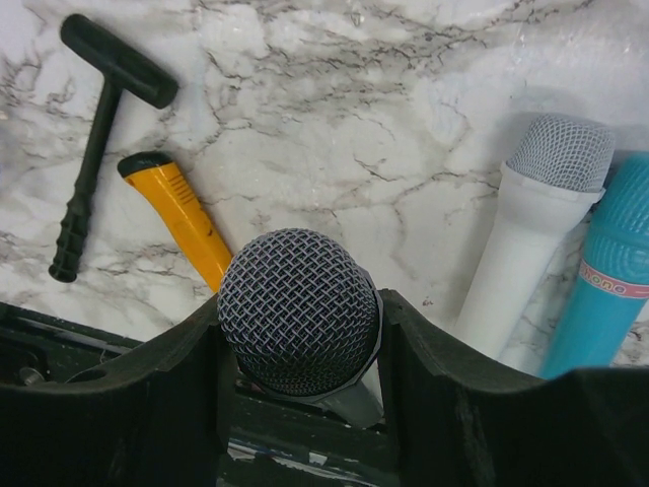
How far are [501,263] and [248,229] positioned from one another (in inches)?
6.66

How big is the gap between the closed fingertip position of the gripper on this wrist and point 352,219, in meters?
0.126

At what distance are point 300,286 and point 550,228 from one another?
149 mm

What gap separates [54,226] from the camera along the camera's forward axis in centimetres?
32.8

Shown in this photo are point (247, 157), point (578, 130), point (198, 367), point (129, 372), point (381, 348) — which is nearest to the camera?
point (129, 372)

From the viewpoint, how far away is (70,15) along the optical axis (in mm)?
238

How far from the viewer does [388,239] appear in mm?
267

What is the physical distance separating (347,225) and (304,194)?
3.6 centimetres

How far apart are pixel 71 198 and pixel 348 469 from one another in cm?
32.5

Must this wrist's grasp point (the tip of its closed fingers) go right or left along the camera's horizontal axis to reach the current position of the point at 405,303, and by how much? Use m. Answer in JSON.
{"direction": "right", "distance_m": 0.030}

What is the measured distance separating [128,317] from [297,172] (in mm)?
211

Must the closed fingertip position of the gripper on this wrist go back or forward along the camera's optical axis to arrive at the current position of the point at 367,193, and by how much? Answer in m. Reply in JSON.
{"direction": "forward", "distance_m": 0.109}

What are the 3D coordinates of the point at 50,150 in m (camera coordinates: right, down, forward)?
(-0.211, -0.072, 0.300)

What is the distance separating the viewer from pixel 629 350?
0.852 ft

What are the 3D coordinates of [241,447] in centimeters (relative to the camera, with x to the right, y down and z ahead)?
(-8.2, 19.4, 38.0)

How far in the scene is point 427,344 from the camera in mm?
90

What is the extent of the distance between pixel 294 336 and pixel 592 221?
0.629ft

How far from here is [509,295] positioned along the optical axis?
0.757 ft

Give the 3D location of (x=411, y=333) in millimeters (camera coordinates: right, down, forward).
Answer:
(21, 21, 97)

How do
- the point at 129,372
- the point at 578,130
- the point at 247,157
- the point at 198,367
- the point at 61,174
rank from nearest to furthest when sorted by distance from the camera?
the point at 129,372, the point at 198,367, the point at 578,130, the point at 247,157, the point at 61,174

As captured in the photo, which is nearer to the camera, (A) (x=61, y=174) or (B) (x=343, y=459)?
(A) (x=61, y=174)

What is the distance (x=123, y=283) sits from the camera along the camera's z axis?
0.336 m

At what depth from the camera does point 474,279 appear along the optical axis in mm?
247

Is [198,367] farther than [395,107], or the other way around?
[395,107]

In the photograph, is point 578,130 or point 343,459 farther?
point 343,459

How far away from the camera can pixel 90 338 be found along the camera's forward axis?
37.6 centimetres

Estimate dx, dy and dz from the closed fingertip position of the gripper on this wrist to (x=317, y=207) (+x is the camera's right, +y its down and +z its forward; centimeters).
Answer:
(0.0, -4.5, 12.0)
